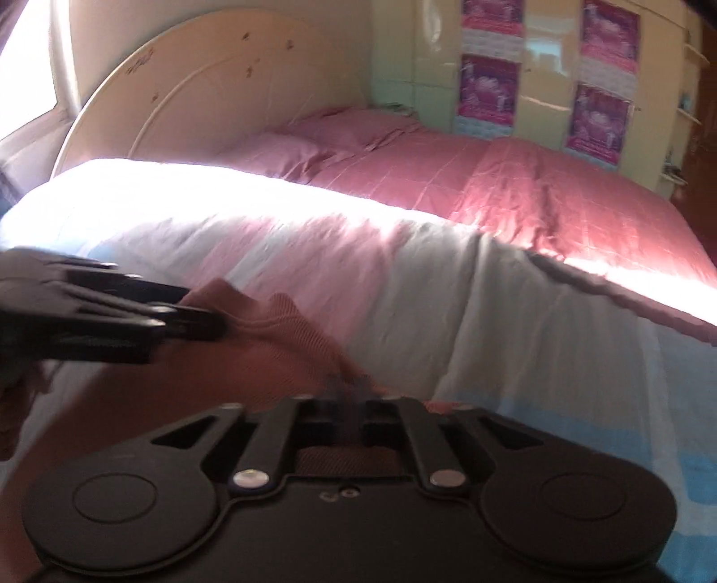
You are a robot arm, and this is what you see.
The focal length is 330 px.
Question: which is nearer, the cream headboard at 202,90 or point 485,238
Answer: point 485,238

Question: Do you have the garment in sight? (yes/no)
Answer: yes

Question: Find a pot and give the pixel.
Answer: not in view

